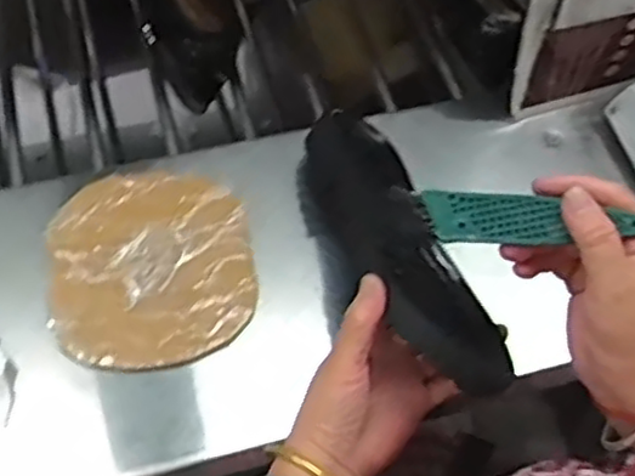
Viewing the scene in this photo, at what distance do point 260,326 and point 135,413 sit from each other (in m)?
0.179

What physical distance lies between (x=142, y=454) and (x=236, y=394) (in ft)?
0.423

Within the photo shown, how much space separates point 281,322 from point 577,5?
0.488 meters

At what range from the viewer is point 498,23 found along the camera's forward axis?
2.329ft

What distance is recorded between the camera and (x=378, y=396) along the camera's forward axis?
0.508m

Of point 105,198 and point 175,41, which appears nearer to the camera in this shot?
point 105,198

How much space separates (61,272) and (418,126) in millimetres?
313

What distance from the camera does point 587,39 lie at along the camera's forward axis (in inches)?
25.27

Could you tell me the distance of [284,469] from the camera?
0.476m

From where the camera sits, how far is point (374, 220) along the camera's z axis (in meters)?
0.529

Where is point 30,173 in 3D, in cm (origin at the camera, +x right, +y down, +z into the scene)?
(-32.8, -7.4, 91.9)

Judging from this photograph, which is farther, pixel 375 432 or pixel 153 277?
pixel 153 277

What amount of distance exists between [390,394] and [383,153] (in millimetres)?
189

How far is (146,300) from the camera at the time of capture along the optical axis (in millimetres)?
562

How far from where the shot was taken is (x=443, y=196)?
0.451 meters

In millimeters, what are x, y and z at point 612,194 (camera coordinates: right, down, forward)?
(159, -23, 435)

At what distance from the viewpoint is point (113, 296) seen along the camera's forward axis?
55.8 cm

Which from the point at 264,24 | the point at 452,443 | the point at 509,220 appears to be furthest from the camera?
the point at 264,24

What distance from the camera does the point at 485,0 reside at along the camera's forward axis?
0.737 metres

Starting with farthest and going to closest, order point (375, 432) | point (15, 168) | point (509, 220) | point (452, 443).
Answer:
point (15, 168) > point (452, 443) > point (375, 432) > point (509, 220)

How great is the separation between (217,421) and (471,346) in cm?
52.4

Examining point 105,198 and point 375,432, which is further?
point 105,198

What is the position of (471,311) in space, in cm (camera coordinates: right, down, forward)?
(10.1, 4.8, 52.5)
